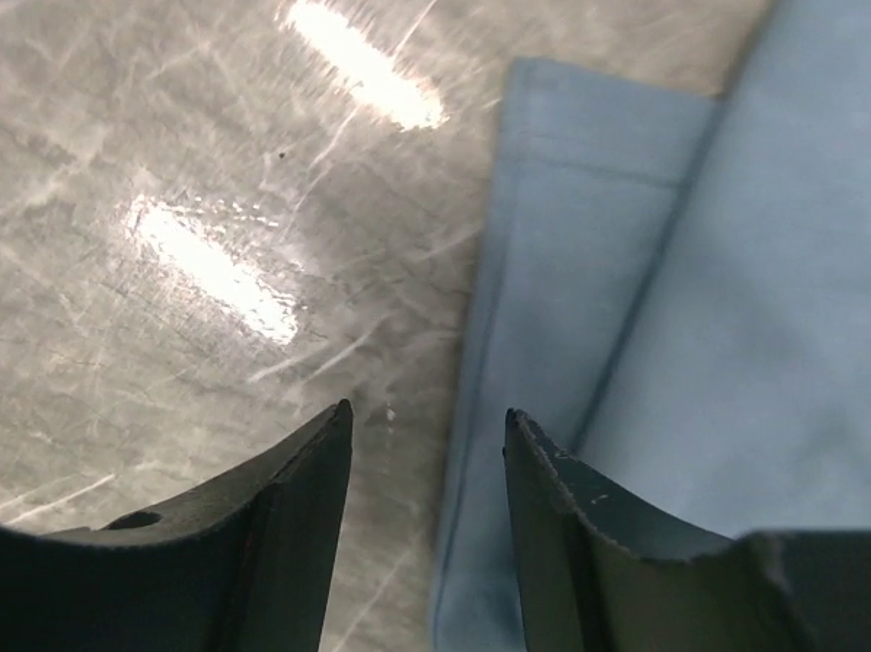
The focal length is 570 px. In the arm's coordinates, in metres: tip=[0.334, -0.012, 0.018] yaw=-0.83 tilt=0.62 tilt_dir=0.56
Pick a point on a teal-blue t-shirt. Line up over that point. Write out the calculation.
Teal-blue t-shirt: at (743, 290)
Going straight down, the gripper lands at: (423, 404)
Error right in the image ≈ 0.089 m
Error up in the image ≈ 0.031 m
Image right, in the arm's axes = (cos(yaw), sin(yaw)) = (cos(-0.83), sin(-0.83)) = (0.675, -0.738)
Image up, in the arm's axes = (-sin(yaw), cos(yaw)) = (0.738, 0.675)
Move = error right · image right + error up · image up = 0.089 · (0.675, -0.738) + 0.031 · (0.738, 0.675) = (0.083, -0.045) m
Target = tip + move = (0.334, -0.012) + (0.083, -0.045) = (0.417, -0.057) m
Distance to move = √(0.083² + (-0.045)²) = 0.094 m
Already lined up (within 0.02 m)? 0.094 ≥ 0.02, so no
